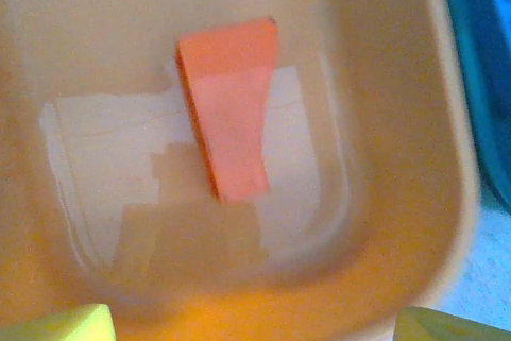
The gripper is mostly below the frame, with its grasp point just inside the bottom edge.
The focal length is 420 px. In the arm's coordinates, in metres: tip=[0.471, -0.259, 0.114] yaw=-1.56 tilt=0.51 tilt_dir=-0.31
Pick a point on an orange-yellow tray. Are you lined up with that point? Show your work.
Orange-yellow tray: at (415, 240)
Where the gripper would land: (217, 254)
Error right in the picture ≈ 0.069 m
Error up in the picture ≈ 0.011 m
Picture right, in the arm's axes = (cos(yaw), sin(yaw)) = (cos(-1.56), sin(-1.56)) = (0.011, -1.000)
Picture up, in the arm's axes = (-sin(yaw), cos(yaw)) = (1.000, 0.011)
Move = error right × picture right + error up × picture up = 0.069 × (0.011, -1.000) + 0.011 × (1.000, 0.011) = (0.012, -0.069) m
Target = tip + move = (0.471, -0.259) + (0.012, -0.069) = (0.483, -0.328) m
Distance to move = √(0.012² + (-0.069)²) = 0.070 m
Lined up (within 0.02 m)? 0.070 ≥ 0.02, so no
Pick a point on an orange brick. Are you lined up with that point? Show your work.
Orange brick: at (226, 118)
Where the gripper would land: (217, 254)
Error right in the picture ≈ 0.000 m
Error up in the picture ≈ 0.056 m
Picture right, in the arm's axes = (cos(yaw), sin(yaw)) = (cos(-1.56), sin(-1.56)) = (0.011, -1.000)
Picture up, in the arm's axes = (-sin(yaw), cos(yaw)) = (1.000, 0.011)
Move = error right × picture right + error up × picture up = 0.000 × (0.011, -1.000) + 0.056 × (1.000, 0.011) = (0.056, 0.001) m
Target = tip + move = (0.471, -0.259) + (0.056, 0.001) = (0.527, -0.258) m
Distance to move = √(0.056² + 0.001²) = 0.056 m
Lined up (within 0.02 m)? 0.056 ≥ 0.02, so no
